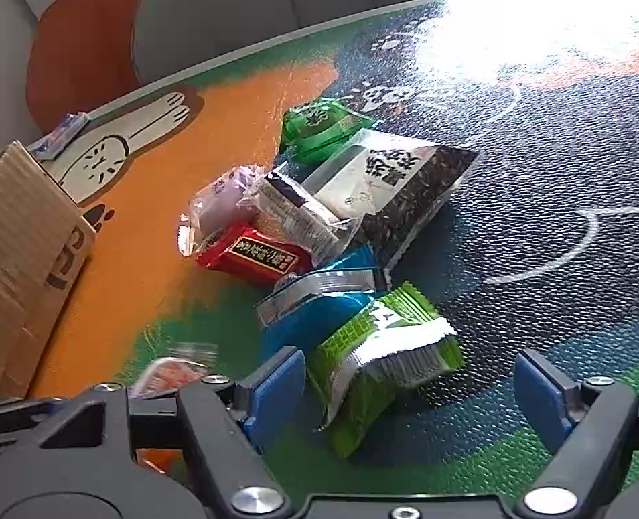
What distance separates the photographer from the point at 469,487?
0.148 meters

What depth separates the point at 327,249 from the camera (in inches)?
8.32

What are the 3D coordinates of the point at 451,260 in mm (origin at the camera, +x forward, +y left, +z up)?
(209, -56, 0)

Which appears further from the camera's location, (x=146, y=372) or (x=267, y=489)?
(x=146, y=372)

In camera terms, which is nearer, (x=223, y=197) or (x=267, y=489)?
(x=267, y=489)

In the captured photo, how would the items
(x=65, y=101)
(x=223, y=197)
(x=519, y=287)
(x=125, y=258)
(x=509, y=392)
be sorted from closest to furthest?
(x=509, y=392), (x=519, y=287), (x=223, y=197), (x=125, y=258), (x=65, y=101)

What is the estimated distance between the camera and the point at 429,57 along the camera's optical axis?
0.325 metres

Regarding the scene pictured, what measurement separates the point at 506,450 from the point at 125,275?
25.3 centimetres

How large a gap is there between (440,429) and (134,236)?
253 mm

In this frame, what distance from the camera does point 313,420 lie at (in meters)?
0.188

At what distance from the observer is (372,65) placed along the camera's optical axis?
1.147 feet

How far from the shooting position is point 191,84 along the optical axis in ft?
1.596

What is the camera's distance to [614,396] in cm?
7.9

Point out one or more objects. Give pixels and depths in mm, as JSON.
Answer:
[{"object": "seed bag", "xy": [392, 191], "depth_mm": 210}, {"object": "colourful mat", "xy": [626, 224], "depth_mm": 180}, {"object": "green-and-white packet", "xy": [385, 355], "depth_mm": 163}]

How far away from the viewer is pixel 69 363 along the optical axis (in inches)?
11.07

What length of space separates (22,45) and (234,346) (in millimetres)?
1159

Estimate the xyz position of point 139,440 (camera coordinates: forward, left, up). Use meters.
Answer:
(0.091, 0.037, -0.036)

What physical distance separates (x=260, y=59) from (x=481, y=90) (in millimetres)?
246
